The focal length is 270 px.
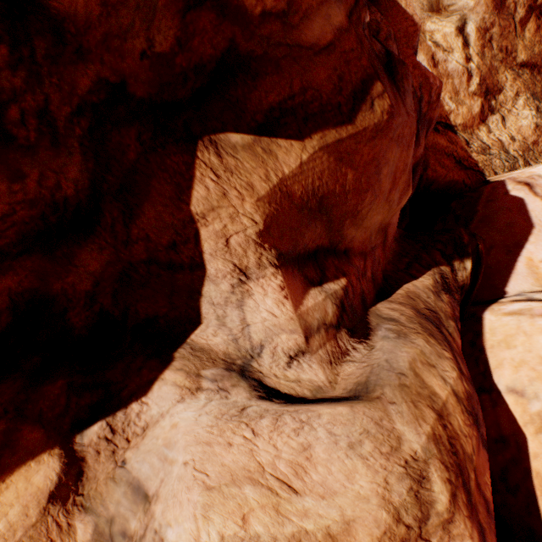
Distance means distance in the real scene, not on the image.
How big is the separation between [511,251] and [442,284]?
14.3 feet

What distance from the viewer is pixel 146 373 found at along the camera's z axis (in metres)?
2.26

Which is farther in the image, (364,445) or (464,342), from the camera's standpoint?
(464,342)

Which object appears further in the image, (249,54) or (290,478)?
(249,54)

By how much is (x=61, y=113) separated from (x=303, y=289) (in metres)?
2.73

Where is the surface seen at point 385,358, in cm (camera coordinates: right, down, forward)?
(102, 78, 240)

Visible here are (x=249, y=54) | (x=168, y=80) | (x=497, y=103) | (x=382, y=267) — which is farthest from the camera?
(x=497, y=103)

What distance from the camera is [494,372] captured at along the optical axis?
170 inches

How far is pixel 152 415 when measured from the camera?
6.87ft

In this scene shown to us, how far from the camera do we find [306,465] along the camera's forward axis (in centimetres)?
175

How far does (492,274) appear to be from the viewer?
652cm

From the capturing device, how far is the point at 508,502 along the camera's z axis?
3314mm

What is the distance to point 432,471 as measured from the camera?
1.74 metres

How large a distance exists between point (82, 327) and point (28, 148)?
1.64m

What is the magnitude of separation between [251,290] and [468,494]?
7.16ft

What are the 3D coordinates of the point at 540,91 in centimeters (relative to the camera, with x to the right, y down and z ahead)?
(1117, -746, 1123)

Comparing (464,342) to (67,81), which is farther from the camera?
(464,342)

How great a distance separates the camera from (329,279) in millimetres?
3082

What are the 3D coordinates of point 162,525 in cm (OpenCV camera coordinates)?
(-70, 163, 173)

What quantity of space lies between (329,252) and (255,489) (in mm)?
2508

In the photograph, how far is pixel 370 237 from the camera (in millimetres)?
3971

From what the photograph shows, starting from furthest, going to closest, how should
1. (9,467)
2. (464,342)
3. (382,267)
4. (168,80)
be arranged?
(464,342) → (382,267) → (168,80) → (9,467)

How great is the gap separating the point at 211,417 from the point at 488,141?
14.1 m
